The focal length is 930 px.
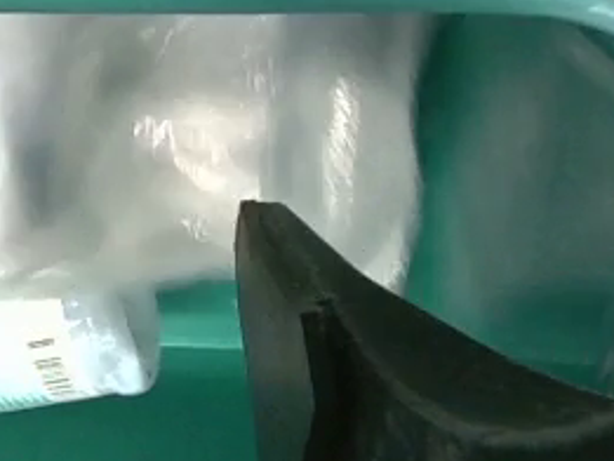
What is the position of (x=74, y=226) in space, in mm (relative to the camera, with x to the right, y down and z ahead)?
(-47, 0, 185)

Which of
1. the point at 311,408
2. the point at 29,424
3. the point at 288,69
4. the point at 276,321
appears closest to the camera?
the point at 311,408

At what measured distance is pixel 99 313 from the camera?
196 mm

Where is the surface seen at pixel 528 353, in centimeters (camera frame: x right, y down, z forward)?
(3.0, 1.7, 14.1)

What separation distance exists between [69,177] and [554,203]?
0.09m

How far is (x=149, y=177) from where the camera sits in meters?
0.18

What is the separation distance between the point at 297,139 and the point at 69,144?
0.145 ft

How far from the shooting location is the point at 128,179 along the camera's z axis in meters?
0.18

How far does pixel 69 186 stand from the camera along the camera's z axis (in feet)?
0.59

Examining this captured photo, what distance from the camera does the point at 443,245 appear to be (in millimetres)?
184

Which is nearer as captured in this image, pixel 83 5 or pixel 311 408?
pixel 83 5

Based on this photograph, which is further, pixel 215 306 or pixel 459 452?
pixel 215 306

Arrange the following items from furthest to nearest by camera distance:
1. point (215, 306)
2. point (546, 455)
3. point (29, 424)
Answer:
point (215, 306), point (29, 424), point (546, 455)

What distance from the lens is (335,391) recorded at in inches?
3.56

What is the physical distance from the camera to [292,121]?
0.589 ft

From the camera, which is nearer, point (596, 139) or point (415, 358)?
point (415, 358)

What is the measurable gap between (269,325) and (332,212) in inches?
2.40

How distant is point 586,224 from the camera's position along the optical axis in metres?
0.12

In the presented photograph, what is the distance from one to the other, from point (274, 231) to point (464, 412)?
0.06 meters

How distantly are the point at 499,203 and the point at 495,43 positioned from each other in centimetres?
2.7

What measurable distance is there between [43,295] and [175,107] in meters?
0.05

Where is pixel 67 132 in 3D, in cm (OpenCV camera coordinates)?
(-4.6, -1.8, 17.3)

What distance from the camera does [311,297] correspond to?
10.4 centimetres
